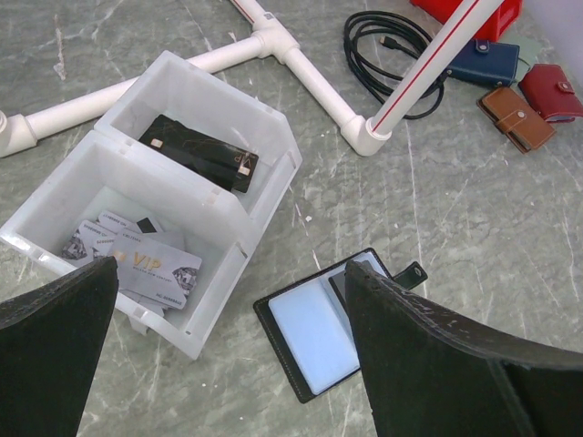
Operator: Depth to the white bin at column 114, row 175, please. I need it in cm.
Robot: 37.8 centimeters
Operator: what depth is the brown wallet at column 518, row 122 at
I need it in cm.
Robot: 56.2 centimeters
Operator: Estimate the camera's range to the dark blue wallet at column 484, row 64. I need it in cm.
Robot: 58.2 centimeters
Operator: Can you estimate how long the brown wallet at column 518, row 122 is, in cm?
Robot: 10.5 centimeters
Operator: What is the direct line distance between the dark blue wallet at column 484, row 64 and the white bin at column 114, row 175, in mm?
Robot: 558 millimeters
